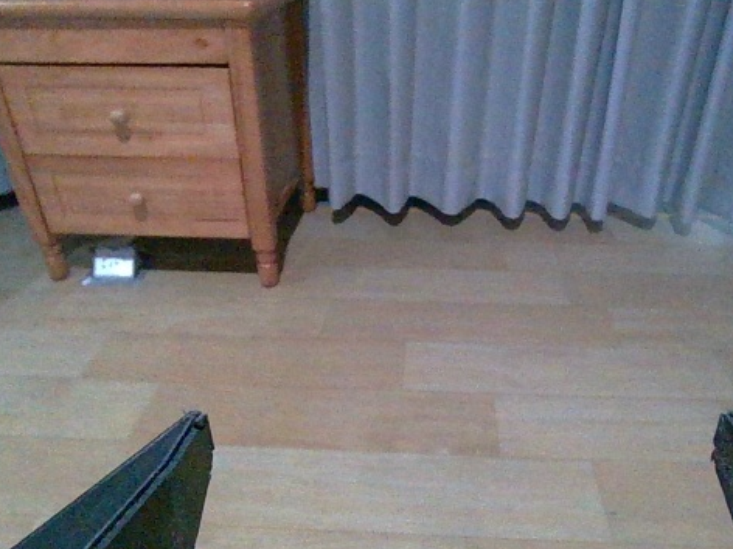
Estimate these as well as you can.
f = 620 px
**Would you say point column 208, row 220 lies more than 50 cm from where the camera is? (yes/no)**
yes

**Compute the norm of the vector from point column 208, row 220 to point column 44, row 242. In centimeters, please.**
They're about 31.5 cm apart.

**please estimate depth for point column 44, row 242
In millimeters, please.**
It's 1171 mm away.

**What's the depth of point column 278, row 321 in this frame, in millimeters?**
Its depth is about 1116 mm.

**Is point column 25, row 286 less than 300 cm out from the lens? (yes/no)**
yes

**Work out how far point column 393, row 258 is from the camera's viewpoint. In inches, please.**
It's about 51.5 in away.

